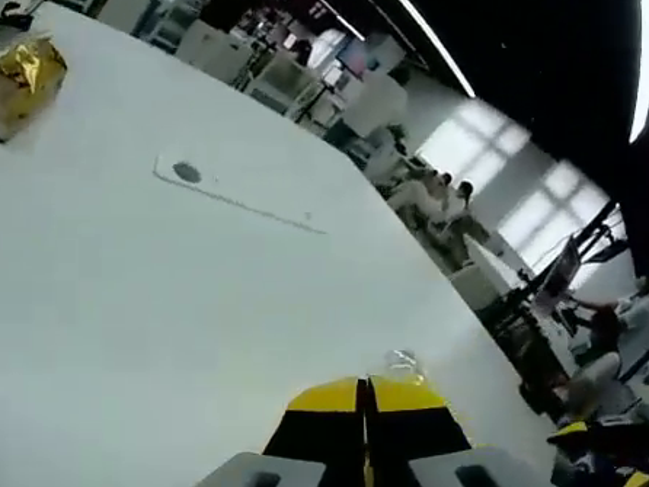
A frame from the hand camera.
camera-to-pixel column 434, row 271 distance (inches) ... 30.6
estimated depth of pixel column 409, row 183 (inches) ... 149.1
pixel column 534, row 288 z-depth (inches) ... 32.1
depth order pixel column 510, row 401 vs pixel column 380, row 18 - farther ... pixel column 380, row 18
distance camera to pixel column 393, row 199 (inches) ... 152.5
lens-to-pixel column 258, row 224 distance (inches) ... 15.3
real distance pixel column 380, row 18 to pixel column 510, row 401 (inches) ... 264.9
